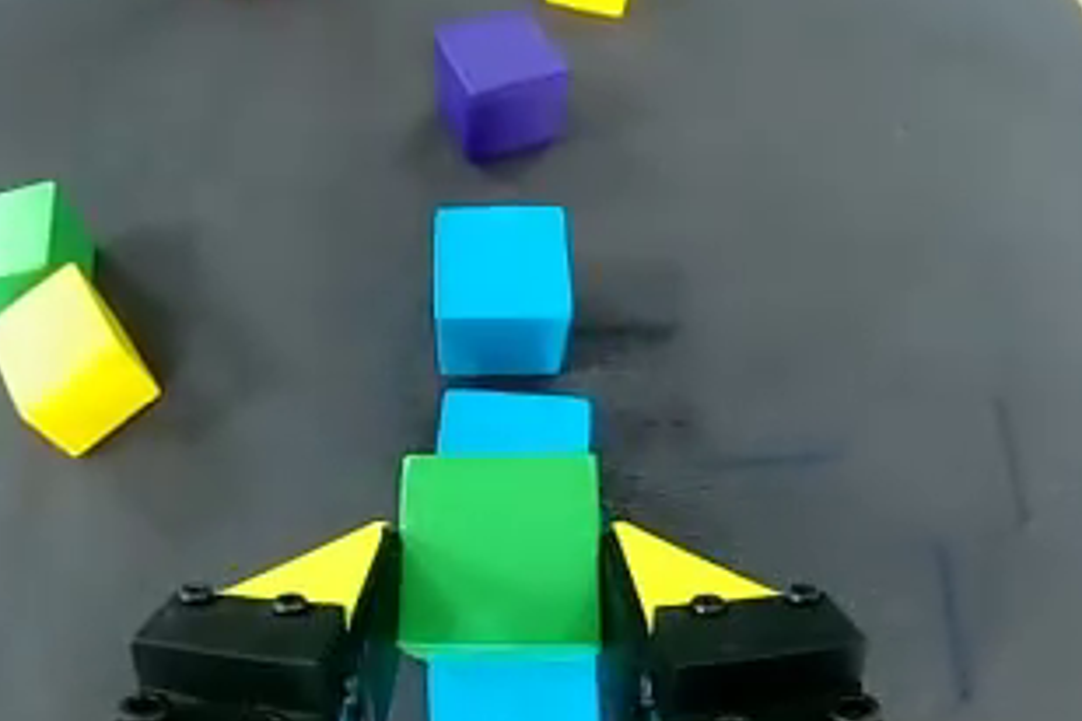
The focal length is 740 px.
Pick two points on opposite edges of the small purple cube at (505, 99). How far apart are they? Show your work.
Real size ≈ 4.2 cm
Opposite edges: (488, 15), (516, 152)
Size in pixels = √((516 - 488)² + (152 - 15)²) = 140 px
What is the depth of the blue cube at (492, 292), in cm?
16.2
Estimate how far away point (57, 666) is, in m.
0.130
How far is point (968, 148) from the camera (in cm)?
24.0
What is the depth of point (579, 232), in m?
0.208
